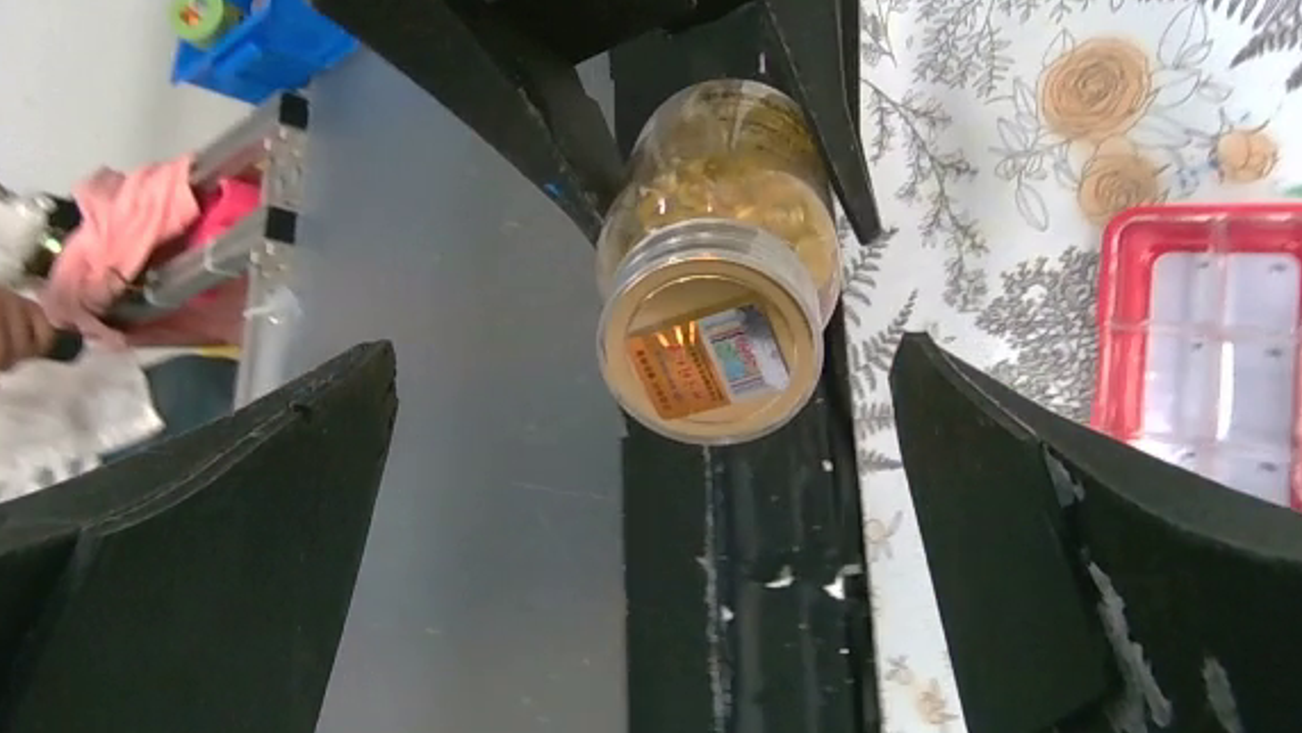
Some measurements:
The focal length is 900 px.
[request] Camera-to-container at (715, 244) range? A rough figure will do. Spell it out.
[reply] one hundred fifty-four millimetres
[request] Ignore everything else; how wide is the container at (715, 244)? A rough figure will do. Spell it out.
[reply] forty-nine millimetres
